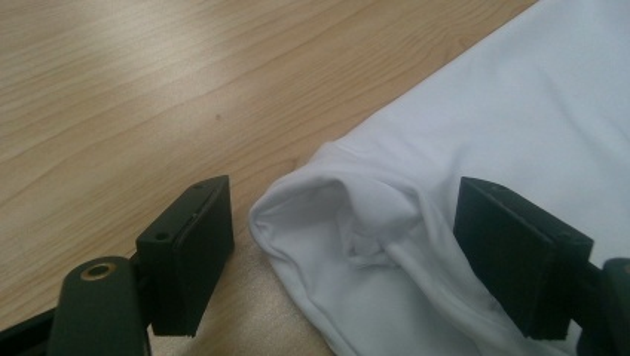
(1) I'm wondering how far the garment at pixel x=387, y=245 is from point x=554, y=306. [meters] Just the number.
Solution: 0.039
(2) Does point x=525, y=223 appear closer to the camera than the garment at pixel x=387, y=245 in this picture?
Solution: yep
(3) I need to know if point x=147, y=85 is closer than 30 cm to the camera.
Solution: yep
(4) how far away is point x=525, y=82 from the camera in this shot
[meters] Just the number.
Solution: 0.142
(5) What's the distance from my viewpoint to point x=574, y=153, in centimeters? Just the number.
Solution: 12.3
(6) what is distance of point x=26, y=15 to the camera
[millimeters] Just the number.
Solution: 159
